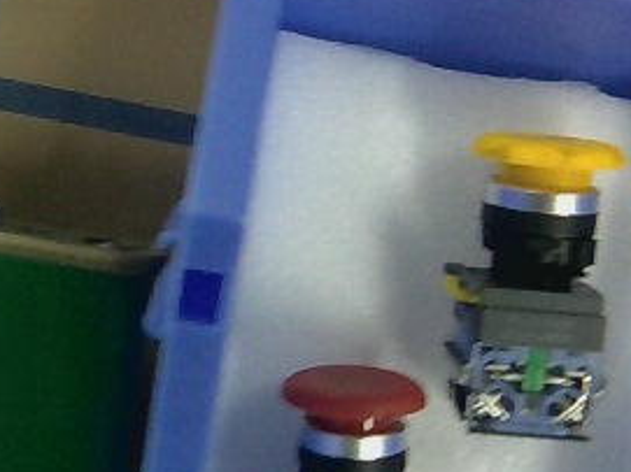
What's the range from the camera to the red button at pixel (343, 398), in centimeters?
~28 centimeters
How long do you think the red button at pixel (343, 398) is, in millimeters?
~37 millimeters
